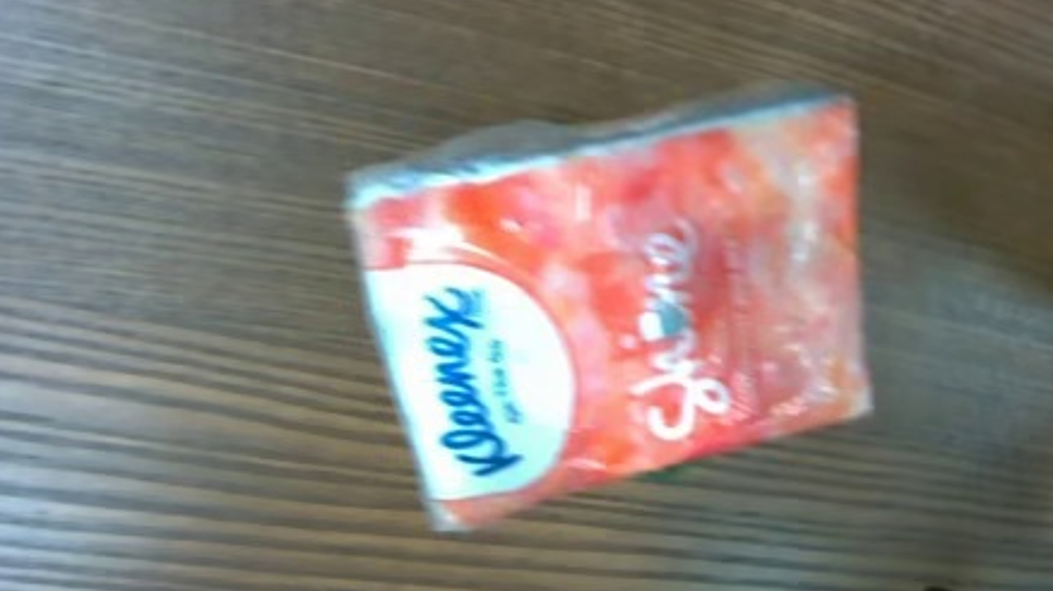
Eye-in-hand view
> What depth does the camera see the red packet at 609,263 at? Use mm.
108 millimeters.
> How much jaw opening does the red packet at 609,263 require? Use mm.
70 millimeters.
